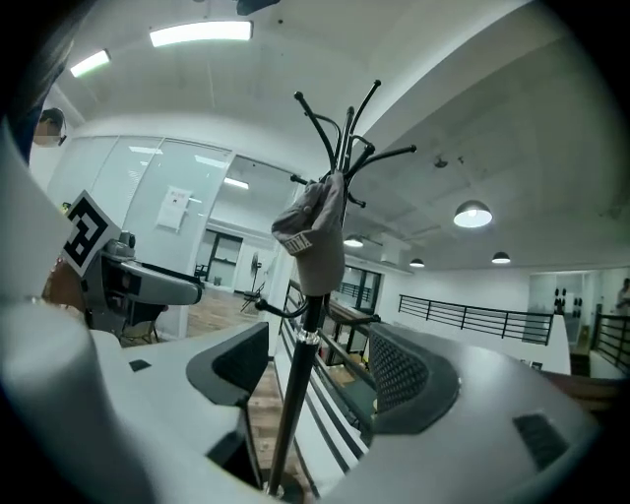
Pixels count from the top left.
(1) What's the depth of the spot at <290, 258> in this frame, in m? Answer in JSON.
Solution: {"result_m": 1.661}
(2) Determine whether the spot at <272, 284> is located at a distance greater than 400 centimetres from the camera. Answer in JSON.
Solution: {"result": false}
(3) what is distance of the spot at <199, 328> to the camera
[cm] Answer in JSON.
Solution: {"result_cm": 171.1}
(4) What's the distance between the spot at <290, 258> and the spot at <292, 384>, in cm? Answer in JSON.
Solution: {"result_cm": 142.2}
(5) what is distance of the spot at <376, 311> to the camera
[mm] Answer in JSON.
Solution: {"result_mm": 5965}
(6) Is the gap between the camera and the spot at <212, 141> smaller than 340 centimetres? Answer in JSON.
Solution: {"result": true}
